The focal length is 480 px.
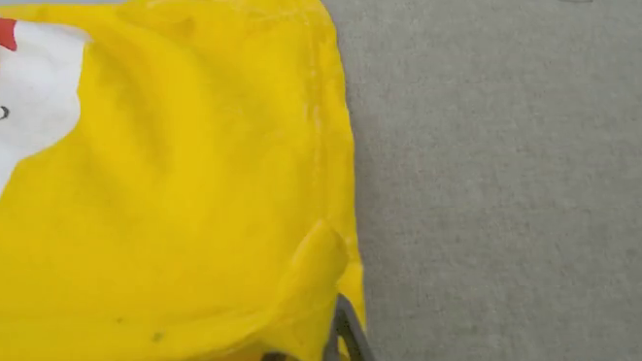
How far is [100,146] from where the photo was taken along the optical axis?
0.684 ft

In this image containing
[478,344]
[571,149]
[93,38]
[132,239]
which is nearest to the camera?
[478,344]

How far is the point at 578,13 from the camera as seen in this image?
0.906 ft

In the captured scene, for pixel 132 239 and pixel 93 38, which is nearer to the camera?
pixel 132 239

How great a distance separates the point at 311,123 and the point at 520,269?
102 millimetres

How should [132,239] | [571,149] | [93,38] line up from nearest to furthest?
[132,239] → [571,149] → [93,38]

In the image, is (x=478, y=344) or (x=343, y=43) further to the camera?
(x=343, y=43)

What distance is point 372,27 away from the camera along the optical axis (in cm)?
27.5

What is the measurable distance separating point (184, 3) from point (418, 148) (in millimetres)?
171

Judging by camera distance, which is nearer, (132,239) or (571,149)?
(132,239)

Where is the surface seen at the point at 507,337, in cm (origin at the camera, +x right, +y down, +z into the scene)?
(6.2, 5.2, 15.2)

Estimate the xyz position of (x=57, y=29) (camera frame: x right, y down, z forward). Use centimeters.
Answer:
(-13.8, -7.9, 25.9)

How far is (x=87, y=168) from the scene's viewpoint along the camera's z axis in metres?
0.200

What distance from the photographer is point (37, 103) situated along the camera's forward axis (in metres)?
0.232

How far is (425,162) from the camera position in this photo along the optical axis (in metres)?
0.204

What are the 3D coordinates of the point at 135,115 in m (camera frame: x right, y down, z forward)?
(-0.083, -0.028, 0.217)

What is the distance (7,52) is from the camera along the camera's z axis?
0.259 meters

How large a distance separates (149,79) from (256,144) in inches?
2.89

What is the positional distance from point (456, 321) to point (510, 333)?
0.018 m

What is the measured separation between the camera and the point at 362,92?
23.5 cm

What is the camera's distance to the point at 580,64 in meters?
0.243

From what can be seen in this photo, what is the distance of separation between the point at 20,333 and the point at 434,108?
0.611 feet

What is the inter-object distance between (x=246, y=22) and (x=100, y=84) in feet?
0.277
